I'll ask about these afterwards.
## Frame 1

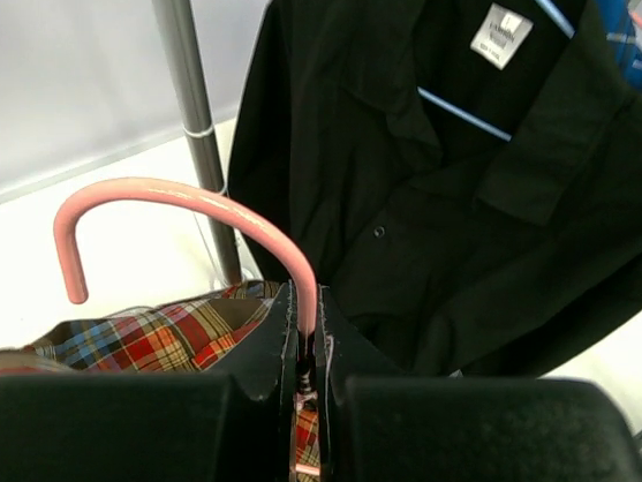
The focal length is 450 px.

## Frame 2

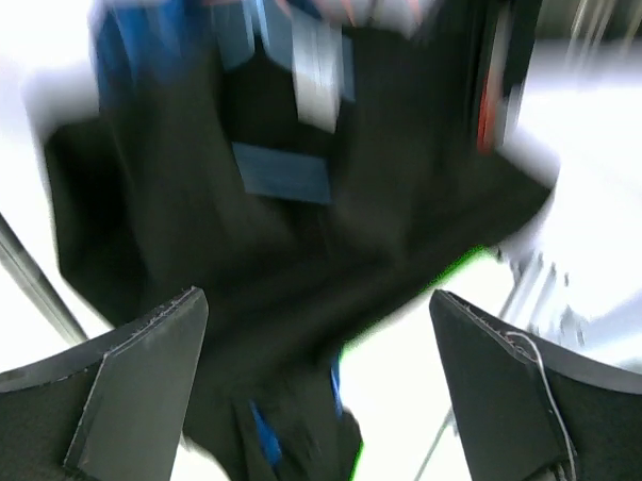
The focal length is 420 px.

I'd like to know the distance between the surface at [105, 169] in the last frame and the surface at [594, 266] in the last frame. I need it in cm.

81.5 cm.

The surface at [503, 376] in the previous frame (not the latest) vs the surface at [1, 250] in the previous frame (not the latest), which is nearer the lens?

The surface at [503, 376] in the previous frame (not the latest).

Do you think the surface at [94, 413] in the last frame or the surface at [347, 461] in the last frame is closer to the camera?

The surface at [94, 413] in the last frame.

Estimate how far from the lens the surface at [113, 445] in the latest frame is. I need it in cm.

8.3 cm.

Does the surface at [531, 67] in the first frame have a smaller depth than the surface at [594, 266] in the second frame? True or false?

True.

